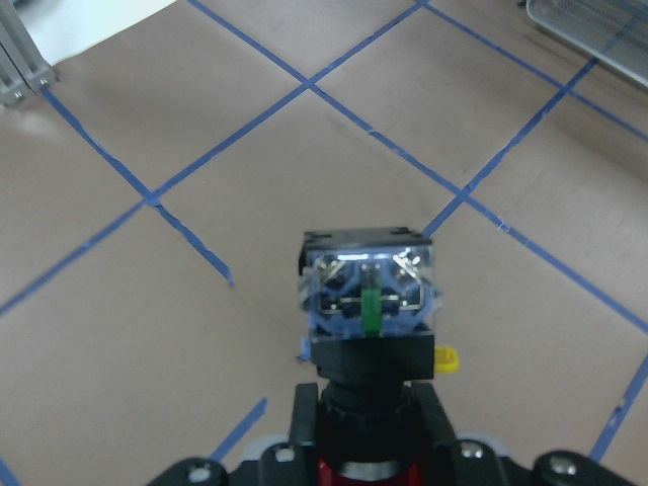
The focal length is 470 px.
Give the depth of pixel (x=189, y=436) relative to the camera.
Answer:
Approx. 41.1 centimeters
Distance of pixel (x=529, y=79) from the lens?
Answer:
Approx. 60.3 centimeters
Of pixel (x=383, y=328) and pixel (x=460, y=97), which sits deeper in the scene?
Answer:
Pixel (x=460, y=97)
Estimate how far pixel (x=383, y=328) lies from the button at (x=371, y=298) in the physical scene.
Answer:
Approx. 0.9 centimeters
how far away is the button at (x=371, y=298) from the camera in this shot
Answer:
Approx. 12.1 centimeters
Which lies at a shorter distance from the camera: pixel (x=622, y=261) or pixel (x=590, y=471)?
Answer:
Pixel (x=590, y=471)
